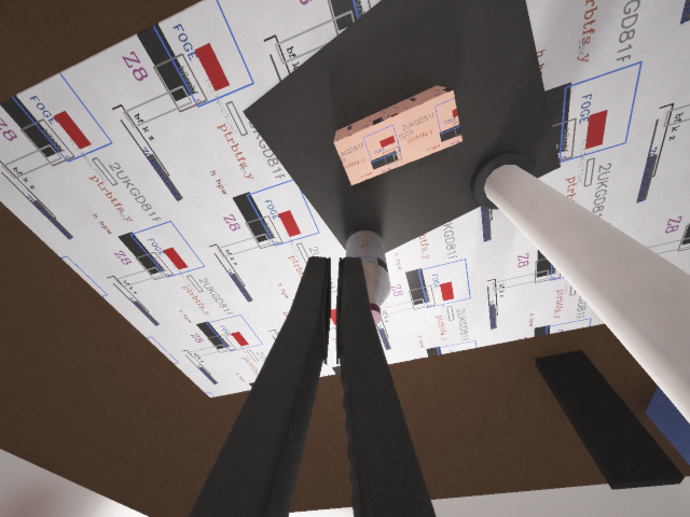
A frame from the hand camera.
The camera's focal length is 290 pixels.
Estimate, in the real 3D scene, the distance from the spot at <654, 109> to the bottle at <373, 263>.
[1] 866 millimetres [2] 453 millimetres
[2]
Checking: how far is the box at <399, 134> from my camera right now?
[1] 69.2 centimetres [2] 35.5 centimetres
[2]
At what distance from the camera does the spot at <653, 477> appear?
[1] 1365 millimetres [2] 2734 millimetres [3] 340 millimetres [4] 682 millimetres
[1]
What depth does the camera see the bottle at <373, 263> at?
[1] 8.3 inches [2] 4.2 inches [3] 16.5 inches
[3]
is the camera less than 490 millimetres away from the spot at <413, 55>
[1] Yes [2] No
[1]
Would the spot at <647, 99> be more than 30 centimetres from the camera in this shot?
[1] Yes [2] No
[1]
